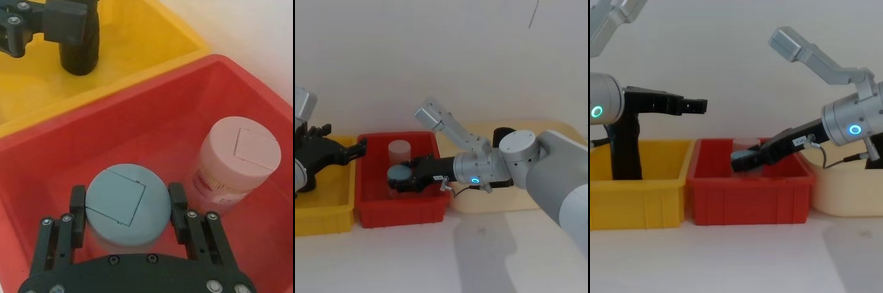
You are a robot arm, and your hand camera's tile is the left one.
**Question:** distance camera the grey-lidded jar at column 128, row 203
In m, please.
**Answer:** 0.163m

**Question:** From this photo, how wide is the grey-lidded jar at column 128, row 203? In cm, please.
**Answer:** 4.8cm

